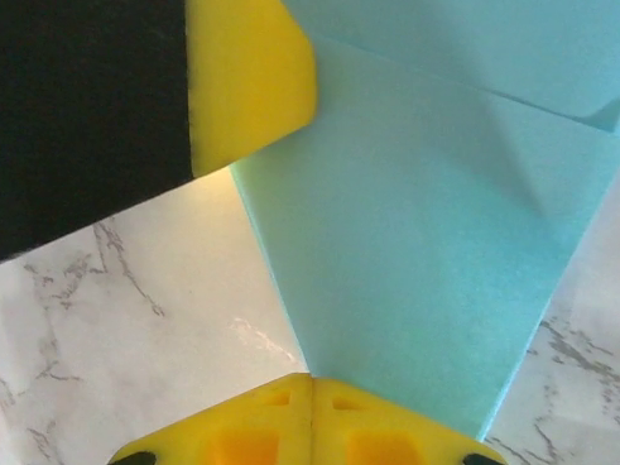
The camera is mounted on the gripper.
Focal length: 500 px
So how far away from us is pixel [339, 128] in this picture, in inches?
=> The camera's distance to pixel [339, 128] comes out to 3.7 inches.
I'd like the distance from the camera to pixel [445, 125]. Answer in inches.
=> Looking through the camera, pixel [445, 125] is about 3.4 inches away.
Could you estimate how far pixel [527, 169] is from the camera, in inches?
=> In camera coordinates, pixel [527, 169] has a depth of 3.2 inches.
What's the camera depth reading for pixel [528, 177], in inches?
=> In this image, the depth of pixel [528, 177] is roughly 3.2 inches.
